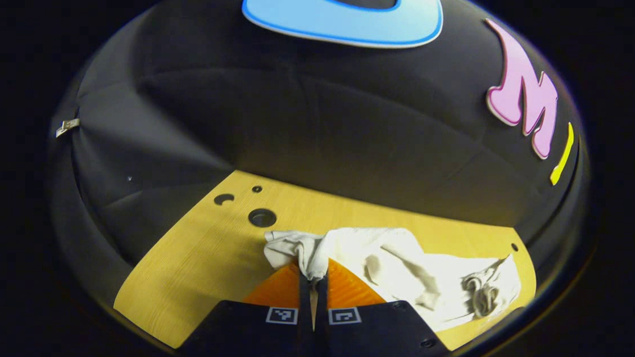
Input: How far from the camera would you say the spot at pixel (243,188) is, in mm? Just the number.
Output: 397
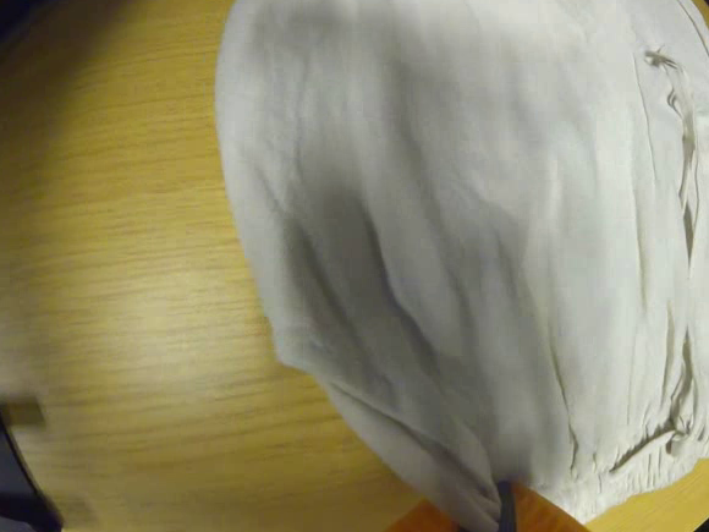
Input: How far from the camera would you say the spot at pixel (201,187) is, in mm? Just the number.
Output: 115
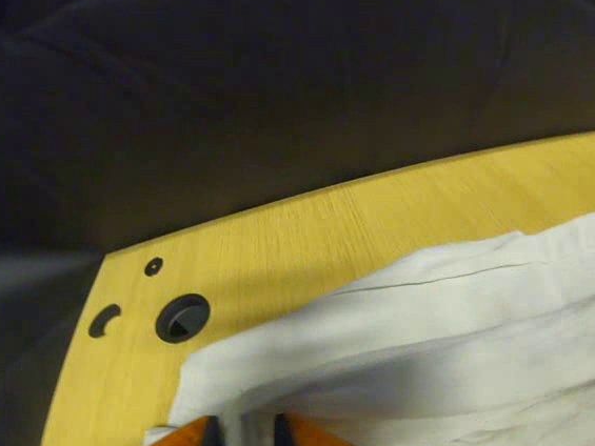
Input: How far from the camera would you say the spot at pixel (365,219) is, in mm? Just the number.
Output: 310
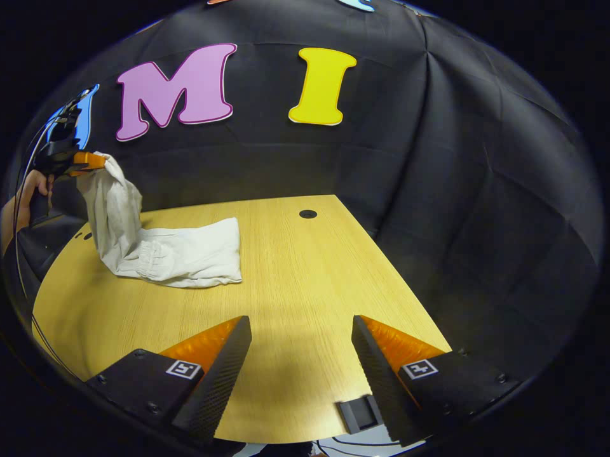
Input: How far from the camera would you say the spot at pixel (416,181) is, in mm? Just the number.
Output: 604
